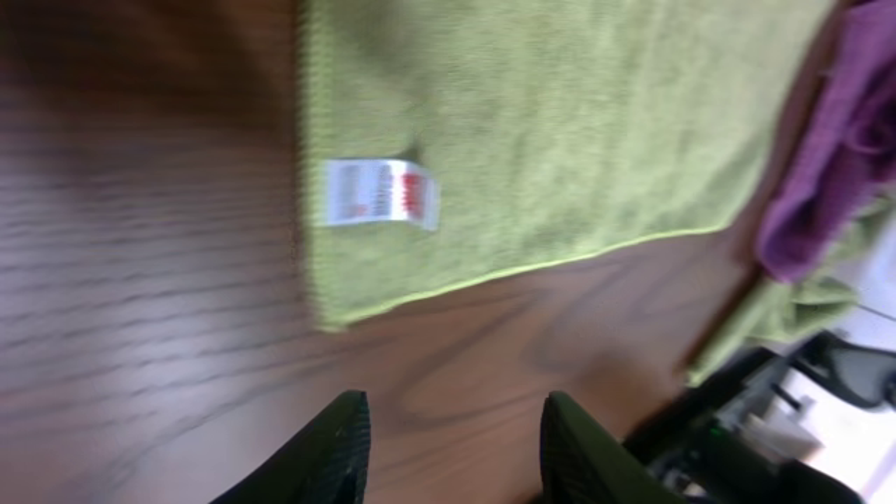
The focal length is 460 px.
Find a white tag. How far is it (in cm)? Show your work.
Position in the image: (381, 189)
Endpoints: (380, 220), (383, 160)
Size in pixels = √((383 − 380)² + (220 − 160)²) = 60 px
True size ≈ 2.0 cm
Distance = focal length × true size / size in pixels = 460 × 2.0 / 60 = 15.3 cm
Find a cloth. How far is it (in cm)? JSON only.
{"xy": [583, 109], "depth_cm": 19.3}
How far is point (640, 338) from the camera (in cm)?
33.3
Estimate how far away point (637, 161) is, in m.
0.23
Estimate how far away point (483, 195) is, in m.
0.18
